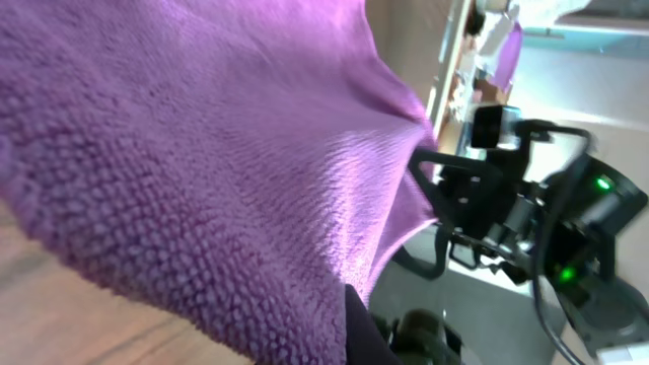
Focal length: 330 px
Measured from the camera, the closer of the surface at [533, 68] and the surface at [491, 170] is the surface at [491, 170].
Measured from the camera, the surface at [616, 21] is 172.8 cm away.
From where the picture was taken, the surface at [420, 76] is about 65.0 cm away.
The vector from the surface at [454, 142] to the surface at [491, 170] has a length of 94.9 cm.
Of the surface at [385, 23] and the surface at [473, 316], the one in front from the camera's view is the surface at [385, 23].
In the real scene, the surface at [533, 68] and the surface at [385, 23] are separated by 305.0 cm, point to point.
